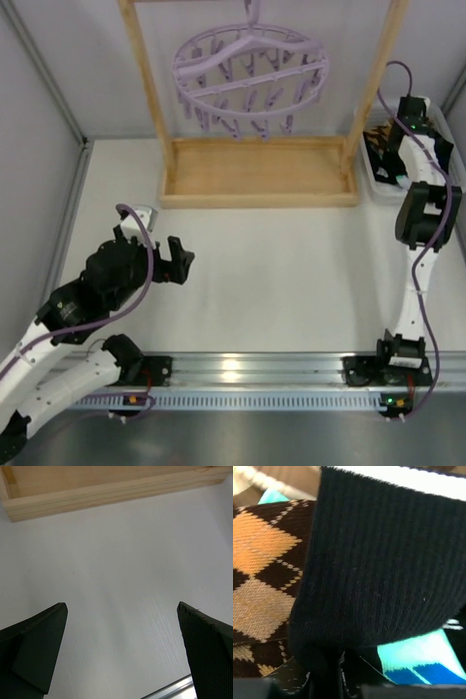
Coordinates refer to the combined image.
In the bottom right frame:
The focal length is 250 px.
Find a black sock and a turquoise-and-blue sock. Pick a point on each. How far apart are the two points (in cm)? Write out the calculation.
Black sock: at (397, 553), depth ~ 8.4 cm
Turquoise-and-blue sock: at (416, 658), depth ~ 11.1 cm
Offset in the image plane ~ 4.5 cm
Depth offset = 11.1 - 8.4 = 2.7 cm
Distance = sqrt(offset in the image plane**2 + depth offset**2) = sqrt(4.5**2 + 2.7**2) = 5.2 cm
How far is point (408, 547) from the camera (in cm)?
8.3
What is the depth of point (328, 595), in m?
0.089
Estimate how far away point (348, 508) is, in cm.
8.0
